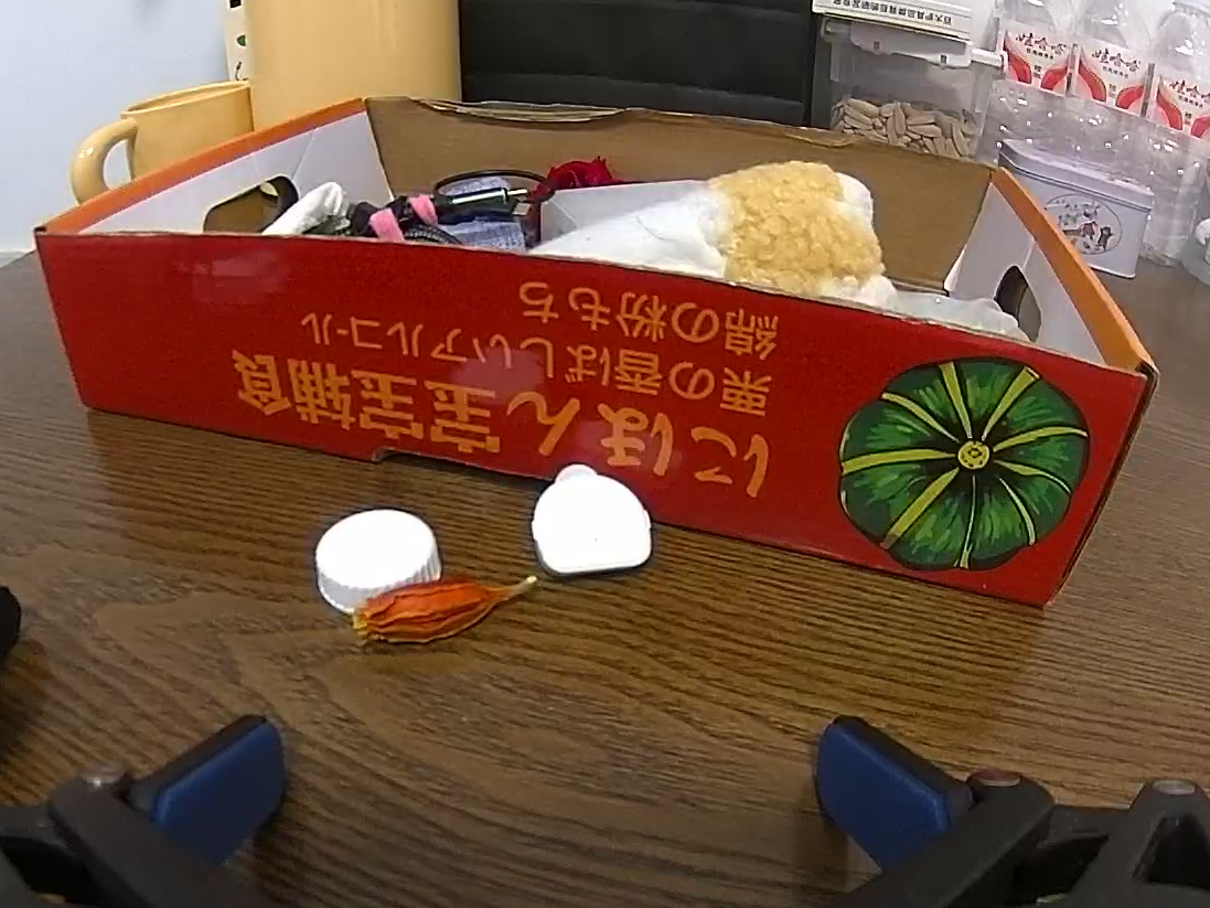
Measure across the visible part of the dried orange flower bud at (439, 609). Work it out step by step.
Actual size: about 4.0 cm
Edges: (353, 627), (525, 593)
Size in pixels = sqrt((525 - 353)^2 + (627 - 593)^2) = 175 px
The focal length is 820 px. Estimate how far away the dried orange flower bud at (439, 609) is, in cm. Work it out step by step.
Depth = focal length * actual size / size in pixels = 820 * 4.0 / 175 = 18.7 cm
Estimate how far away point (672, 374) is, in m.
0.182
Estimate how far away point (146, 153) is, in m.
0.451
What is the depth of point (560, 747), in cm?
16.0
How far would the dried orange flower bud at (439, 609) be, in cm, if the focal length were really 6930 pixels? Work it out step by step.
Depth = focal length * actual size / size in pixels = 6930 * 4.0 / 175 = 158.4 cm
